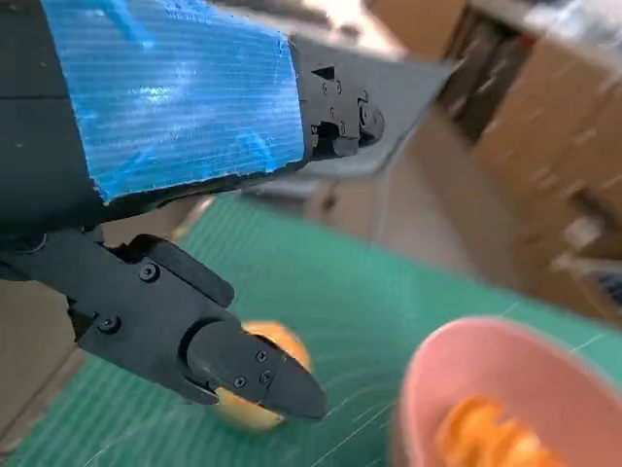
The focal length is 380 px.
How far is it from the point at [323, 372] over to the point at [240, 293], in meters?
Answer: 0.108 m.
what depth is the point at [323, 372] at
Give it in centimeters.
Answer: 33.1 cm.
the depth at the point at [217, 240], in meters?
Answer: 0.413 m.
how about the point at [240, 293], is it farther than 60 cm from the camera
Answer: No.
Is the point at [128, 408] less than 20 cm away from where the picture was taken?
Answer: No.
